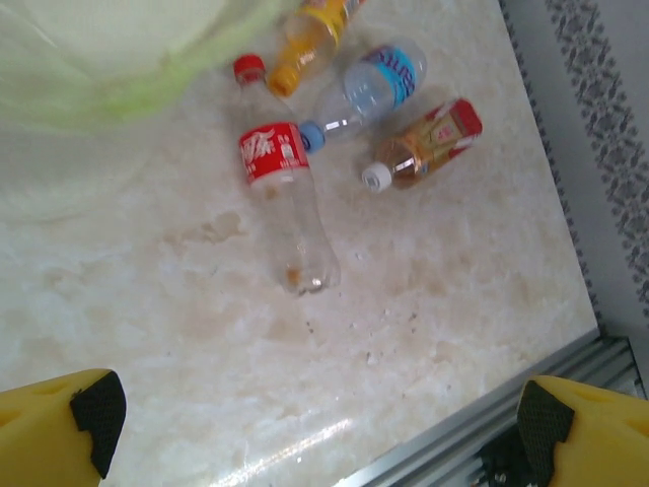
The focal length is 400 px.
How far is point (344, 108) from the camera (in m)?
0.426
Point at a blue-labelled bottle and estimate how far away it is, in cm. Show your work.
Location: (386, 76)
Edge pixels: (344, 74), (379, 119)
Size in the image = sqrt((379 - 344)^2 + (119 - 74)^2) = 57 px
Real size: about 6.2 cm
Distance from the camera = focal length * real size / size in the image = 400 * 6.2 / 57 = 43.5 cm
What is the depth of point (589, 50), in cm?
66.8
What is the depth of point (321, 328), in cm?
42.2
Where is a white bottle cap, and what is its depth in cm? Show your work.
Location: (377, 177)
Edge pixels: (366, 185), (389, 168)
Size in the image = sqrt((389 - 366)^2 + (185 - 168)^2) = 29 px
Real size: about 3.3 cm
Distance from the camera = focal length * real size / size in the image = 400 * 3.3 / 29 = 45.5 cm
